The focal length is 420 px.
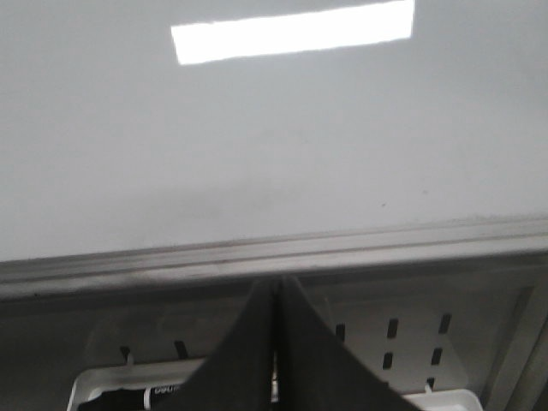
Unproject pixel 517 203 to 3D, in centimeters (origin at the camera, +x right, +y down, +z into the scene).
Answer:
(12.7, 0.4, 22.4)

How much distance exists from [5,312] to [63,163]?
88mm

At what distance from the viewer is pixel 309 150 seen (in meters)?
0.228

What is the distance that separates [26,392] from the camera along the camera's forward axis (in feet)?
1.116

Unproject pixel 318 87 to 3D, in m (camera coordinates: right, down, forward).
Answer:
(0.023, -0.061, 0.234)

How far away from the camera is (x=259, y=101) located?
0.760 feet

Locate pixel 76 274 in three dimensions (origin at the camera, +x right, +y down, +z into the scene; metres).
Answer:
(-0.103, 0.040, 0.217)

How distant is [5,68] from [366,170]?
20.1cm

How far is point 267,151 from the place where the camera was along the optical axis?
228 mm

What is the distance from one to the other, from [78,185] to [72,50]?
7.5cm

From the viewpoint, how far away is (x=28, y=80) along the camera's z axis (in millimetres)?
226

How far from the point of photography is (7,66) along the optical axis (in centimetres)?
22.6

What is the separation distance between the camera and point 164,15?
0.236 metres

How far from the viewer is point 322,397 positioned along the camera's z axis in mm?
63

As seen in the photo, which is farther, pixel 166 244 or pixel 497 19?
pixel 497 19

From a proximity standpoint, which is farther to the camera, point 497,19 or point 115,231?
point 497,19

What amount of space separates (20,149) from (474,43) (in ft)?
0.836

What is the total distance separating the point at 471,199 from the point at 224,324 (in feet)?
0.619

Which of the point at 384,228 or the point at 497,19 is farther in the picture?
the point at 497,19

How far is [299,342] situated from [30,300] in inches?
7.46

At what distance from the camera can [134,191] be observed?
223 mm
